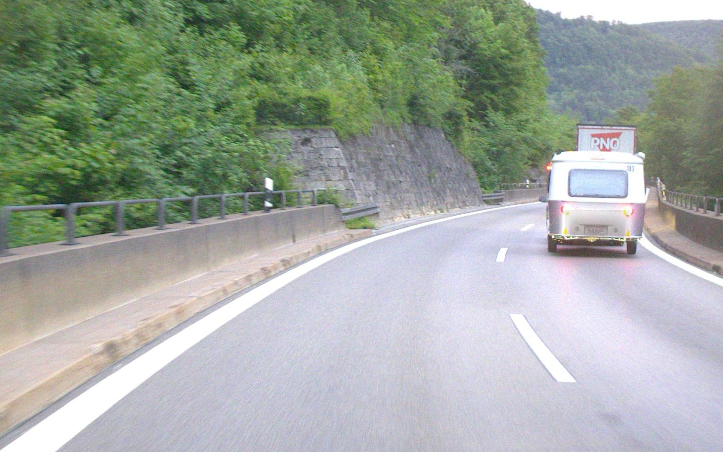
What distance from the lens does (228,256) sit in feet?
75.3

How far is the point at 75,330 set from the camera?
13.8 m

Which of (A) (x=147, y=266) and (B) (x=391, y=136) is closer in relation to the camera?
(A) (x=147, y=266)

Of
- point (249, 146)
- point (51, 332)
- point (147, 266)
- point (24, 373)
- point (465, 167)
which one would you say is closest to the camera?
point (24, 373)

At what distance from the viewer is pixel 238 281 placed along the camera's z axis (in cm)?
2052

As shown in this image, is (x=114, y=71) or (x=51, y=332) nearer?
(x=51, y=332)

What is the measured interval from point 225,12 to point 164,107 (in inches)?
535

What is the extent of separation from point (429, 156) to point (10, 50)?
103 feet

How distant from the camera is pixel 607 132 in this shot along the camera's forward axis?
6529cm

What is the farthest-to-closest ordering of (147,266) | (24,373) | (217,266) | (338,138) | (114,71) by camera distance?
1. (338,138)
2. (114,71)
3. (217,266)
4. (147,266)
5. (24,373)

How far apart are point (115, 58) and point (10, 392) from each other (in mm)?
28646

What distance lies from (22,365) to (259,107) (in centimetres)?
3247

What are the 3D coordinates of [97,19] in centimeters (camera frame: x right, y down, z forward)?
(-689, -536, 3974)

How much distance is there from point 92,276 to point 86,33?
83.8 ft

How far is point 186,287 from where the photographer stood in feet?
64.0

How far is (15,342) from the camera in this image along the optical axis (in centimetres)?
1170

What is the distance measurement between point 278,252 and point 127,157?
14.3 ft

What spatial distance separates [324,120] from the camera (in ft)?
153

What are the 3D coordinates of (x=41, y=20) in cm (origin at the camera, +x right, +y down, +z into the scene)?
(-729, -465, 3465)

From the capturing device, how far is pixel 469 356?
544 inches

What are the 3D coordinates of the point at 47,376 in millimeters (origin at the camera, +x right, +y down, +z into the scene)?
(-2170, 1032, 10540)

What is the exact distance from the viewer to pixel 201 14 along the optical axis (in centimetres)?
4693

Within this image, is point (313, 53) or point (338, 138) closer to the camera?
point (338, 138)
